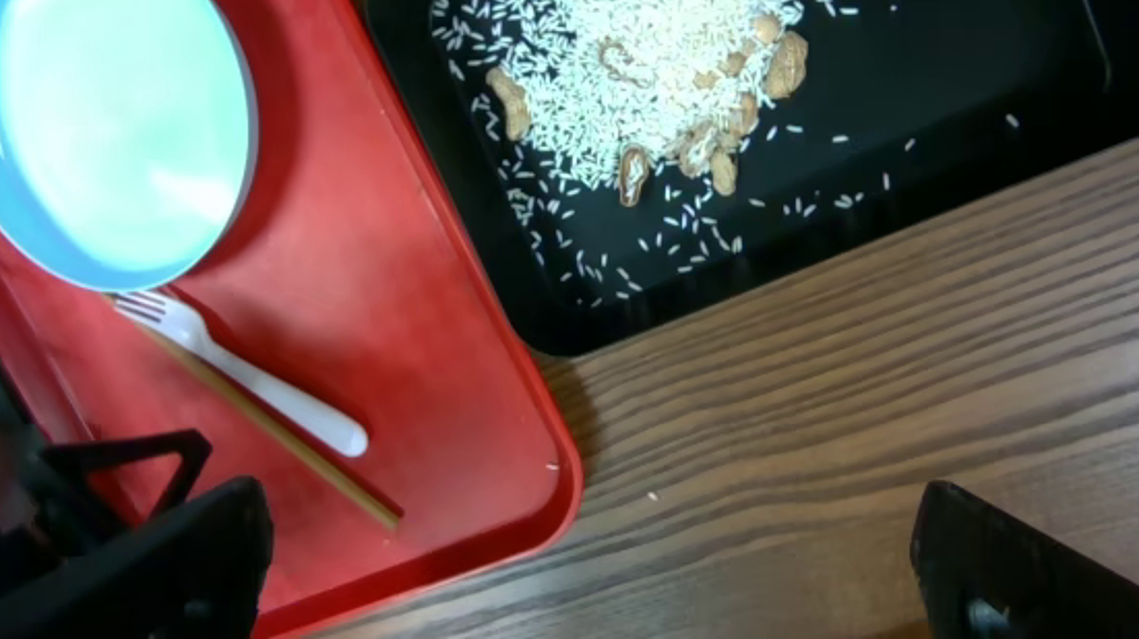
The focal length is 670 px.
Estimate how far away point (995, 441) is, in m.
0.295
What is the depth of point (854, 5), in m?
0.273
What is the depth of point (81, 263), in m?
0.366
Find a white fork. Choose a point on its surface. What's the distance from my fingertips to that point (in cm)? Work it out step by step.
Where the fingertips would meet: at (589, 511), depth ≈ 9.5 cm
White fork: at (149, 309), depth ≈ 36.9 cm
Ahead = object depth - fingertip depth = 36.9 - 9.5 = 27.4 cm
Right of the fingertips ≈ -24.4 cm
Down from the fingertips ≈ -1.0 cm
Total distance = √(ahead² + right² + down²) = √(27.4² + (-24.4)² + (-1.0)²) = 36.7 cm
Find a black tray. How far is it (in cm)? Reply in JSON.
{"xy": [1055, 38], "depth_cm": 26.2}
